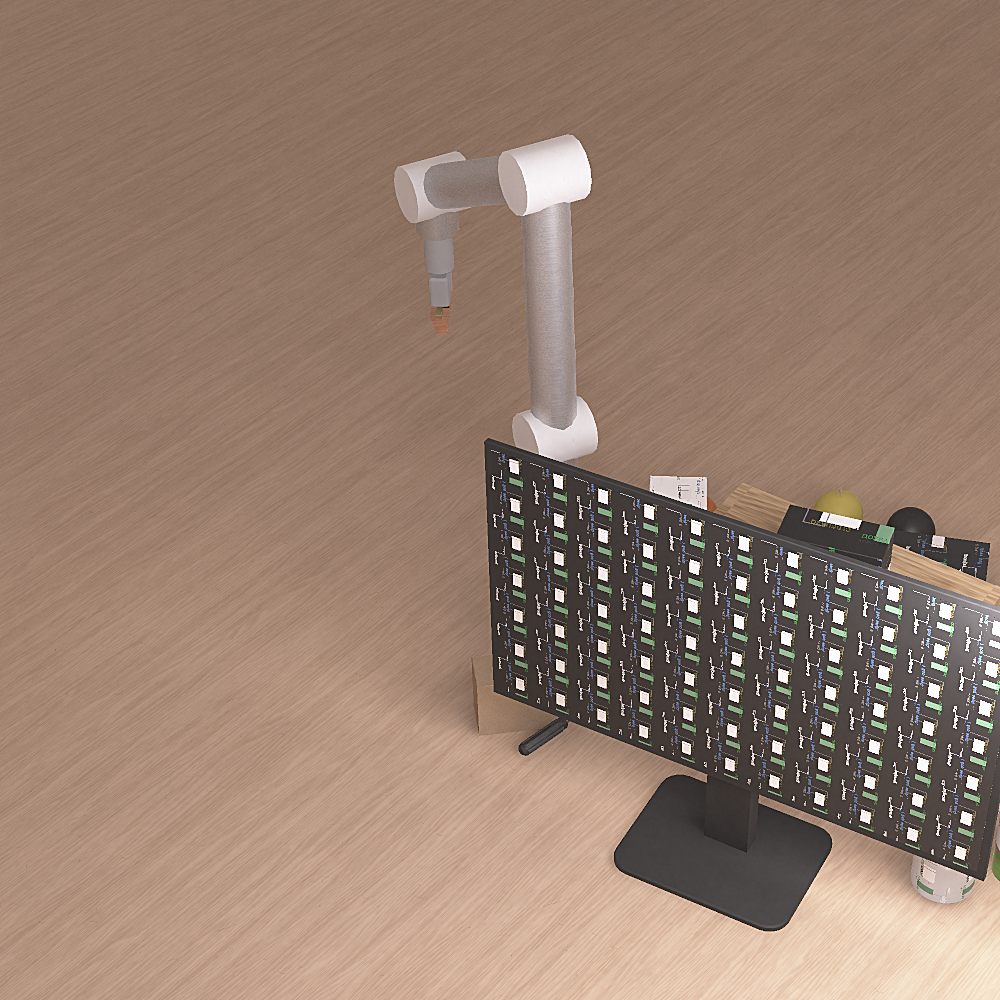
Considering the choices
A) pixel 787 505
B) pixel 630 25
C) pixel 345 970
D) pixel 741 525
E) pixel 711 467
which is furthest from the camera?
pixel 630 25

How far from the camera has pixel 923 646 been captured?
2085 mm

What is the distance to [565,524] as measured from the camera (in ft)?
7.38

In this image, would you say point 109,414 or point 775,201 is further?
point 775,201

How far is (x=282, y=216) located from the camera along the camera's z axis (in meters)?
3.57

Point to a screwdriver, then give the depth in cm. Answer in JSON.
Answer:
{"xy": [542, 736], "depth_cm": 257.0}

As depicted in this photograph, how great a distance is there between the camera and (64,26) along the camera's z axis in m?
4.16

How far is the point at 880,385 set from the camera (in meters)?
3.15

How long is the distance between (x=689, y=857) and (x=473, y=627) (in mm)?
486

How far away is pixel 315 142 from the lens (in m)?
3.77

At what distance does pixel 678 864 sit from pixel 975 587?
489mm

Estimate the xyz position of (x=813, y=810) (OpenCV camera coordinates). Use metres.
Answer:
(0.348, 0.345, 2.308)

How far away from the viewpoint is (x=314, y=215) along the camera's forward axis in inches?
140.66

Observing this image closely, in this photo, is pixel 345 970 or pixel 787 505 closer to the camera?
pixel 345 970

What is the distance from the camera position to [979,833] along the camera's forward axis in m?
2.19

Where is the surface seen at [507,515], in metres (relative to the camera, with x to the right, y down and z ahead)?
(0.008, 0.017, 2.289)

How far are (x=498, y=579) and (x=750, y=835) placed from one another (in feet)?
1.39

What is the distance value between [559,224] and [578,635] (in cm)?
56.6
